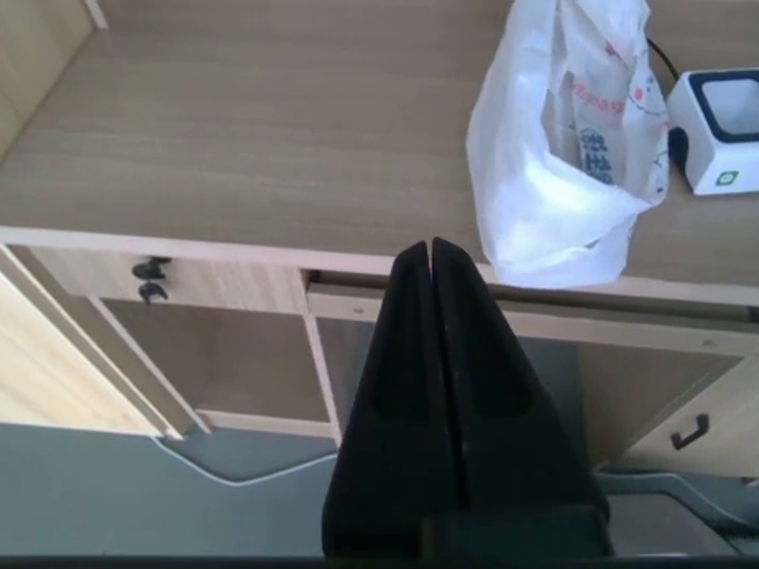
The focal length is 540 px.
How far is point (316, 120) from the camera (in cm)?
58.1
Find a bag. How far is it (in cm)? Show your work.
Position in the image: (567, 130)
Edges: (469, 132), (666, 132)
Size in the image = 666 − 469 = 197 px
Physical size ≈ 18.9 cm
Depth = focal length × physical size / size in the image = 540 × 18.9 / 197 = 51.8 cm
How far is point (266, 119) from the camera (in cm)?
58.2
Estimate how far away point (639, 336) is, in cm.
57.7
